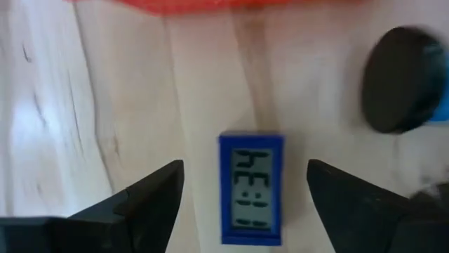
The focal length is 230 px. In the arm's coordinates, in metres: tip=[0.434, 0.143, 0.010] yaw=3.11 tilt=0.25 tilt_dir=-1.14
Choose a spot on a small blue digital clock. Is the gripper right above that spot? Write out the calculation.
Small blue digital clock: pixel (252, 189)
Going straight down, the gripper lands at: (248, 161)
Gap right in the picture ≈ 0.002 m
Gap up in the picture ≈ -0.016 m
Picture right, in the arm's axes = (cos(yaw), sin(yaw)) = (cos(3.11), sin(3.11)) = (-1.000, 0.032)
Picture up, in the arm's axes = (-sin(yaw), cos(yaw)) = (-0.032, -1.000)
Move = gap right × picture right + gap up × picture up = 0.002 × (-1.000, 0.032) + (-0.016) × (-0.032, -1.000) = (-0.001, 0.016) m
Target = tip + move = (0.434, 0.143) + (-0.001, 0.016) = (0.433, 0.159) m
Distance to move = √((-0.001)² + 0.016²) = 0.016 m
Lined up (within 0.02 m)? 0.016 < 0.02, so yes
